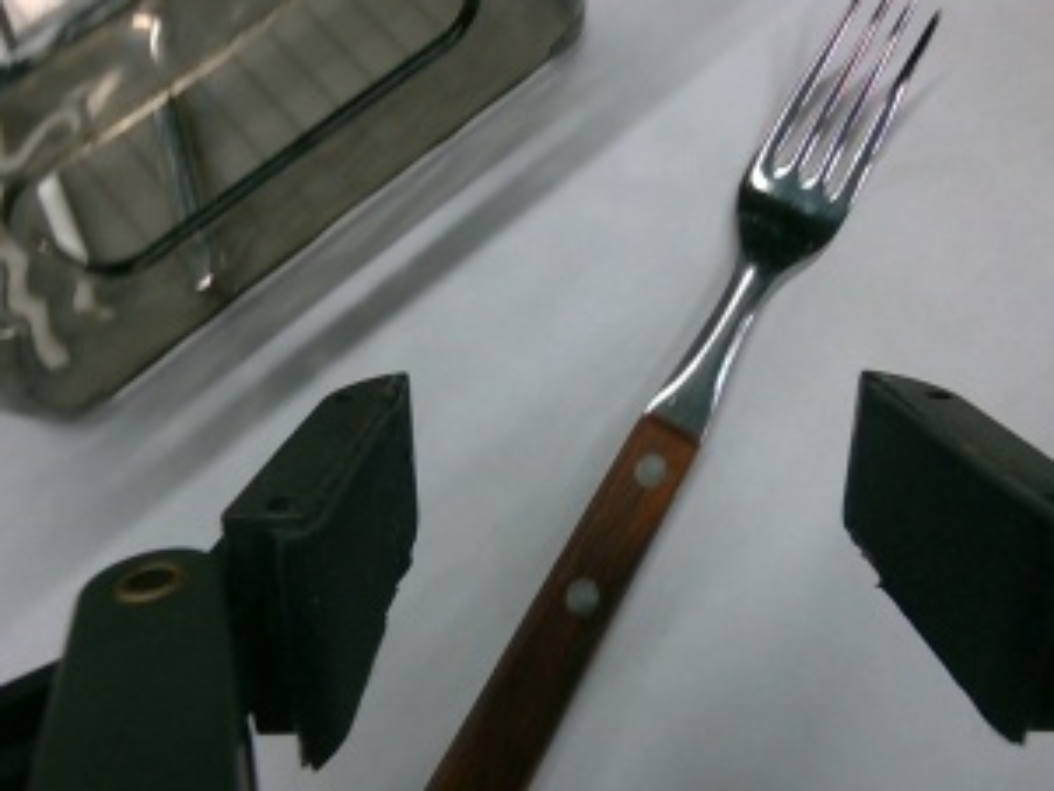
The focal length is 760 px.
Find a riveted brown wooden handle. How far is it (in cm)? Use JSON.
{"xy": [505, 736], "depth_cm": 13.4}
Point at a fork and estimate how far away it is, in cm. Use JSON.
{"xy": [817, 152], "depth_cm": 17.3}
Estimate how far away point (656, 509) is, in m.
0.145
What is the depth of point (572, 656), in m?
0.138
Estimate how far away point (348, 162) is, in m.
0.151
